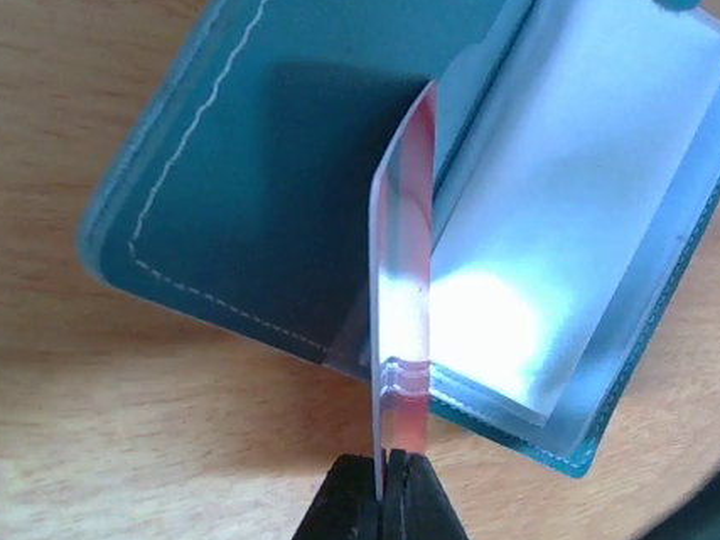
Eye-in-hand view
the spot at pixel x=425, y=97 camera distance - 11 centimeters
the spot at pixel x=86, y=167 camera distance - 10 centimeters
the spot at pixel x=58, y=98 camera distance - 10 centimeters
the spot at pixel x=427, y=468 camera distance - 9 centimeters
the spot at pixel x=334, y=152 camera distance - 11 centimeters
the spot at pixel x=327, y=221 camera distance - 11 centimeters
